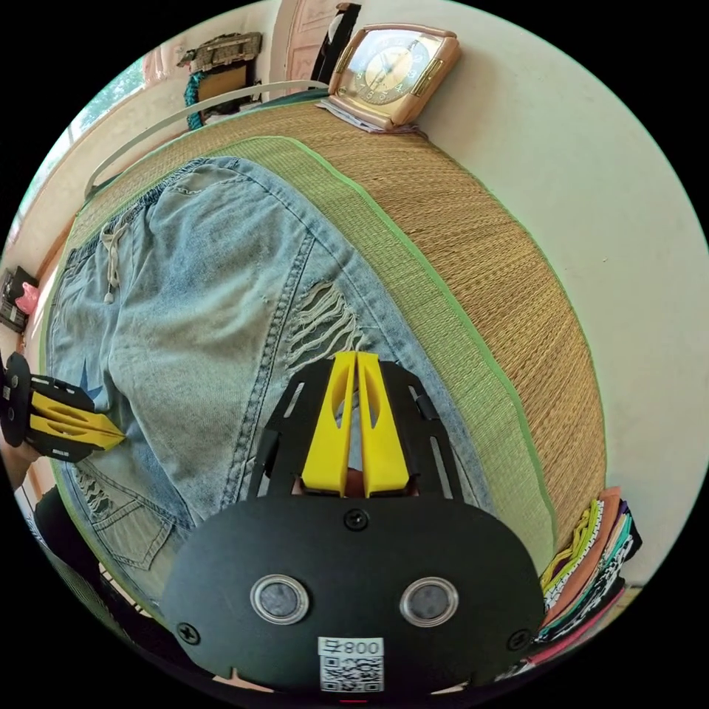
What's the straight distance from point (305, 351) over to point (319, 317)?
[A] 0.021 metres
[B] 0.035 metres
B
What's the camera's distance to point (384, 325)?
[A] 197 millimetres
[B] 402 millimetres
A
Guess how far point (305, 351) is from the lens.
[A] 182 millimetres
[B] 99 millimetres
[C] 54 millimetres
A
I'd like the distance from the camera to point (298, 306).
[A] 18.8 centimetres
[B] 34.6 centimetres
A
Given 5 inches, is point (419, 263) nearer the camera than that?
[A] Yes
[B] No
B
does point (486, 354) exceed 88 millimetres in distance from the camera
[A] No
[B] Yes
B
